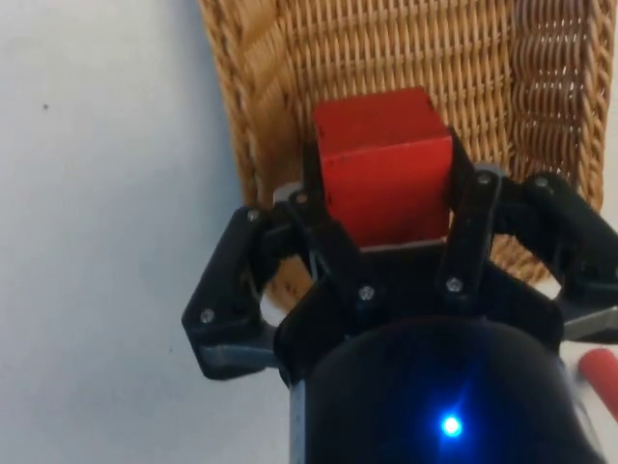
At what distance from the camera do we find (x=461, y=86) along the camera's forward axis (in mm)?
336

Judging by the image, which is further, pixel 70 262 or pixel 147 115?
pixel 70 262

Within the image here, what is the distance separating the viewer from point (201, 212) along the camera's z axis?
0.381 meters

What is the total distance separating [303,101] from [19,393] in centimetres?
30.9

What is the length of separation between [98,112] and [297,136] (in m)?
0.117

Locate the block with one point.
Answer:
[384, 164]

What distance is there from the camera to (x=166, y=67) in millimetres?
335

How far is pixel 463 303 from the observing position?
0.439 feet

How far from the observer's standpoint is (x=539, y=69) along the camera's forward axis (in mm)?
319

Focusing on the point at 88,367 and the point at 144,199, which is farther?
the point at 88,367

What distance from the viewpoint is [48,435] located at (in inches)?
18.47

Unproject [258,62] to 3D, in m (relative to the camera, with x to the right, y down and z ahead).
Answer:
(-0.026, -0.090, 0.294)

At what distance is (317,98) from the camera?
33.6 centimetres

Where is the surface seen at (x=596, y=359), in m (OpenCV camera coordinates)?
(0.222, 0.091, 0.462)

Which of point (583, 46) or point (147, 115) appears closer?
point (583, 46)

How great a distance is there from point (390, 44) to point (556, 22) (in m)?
0.084

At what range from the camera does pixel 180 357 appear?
440mm

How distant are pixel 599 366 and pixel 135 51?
15.70 inches
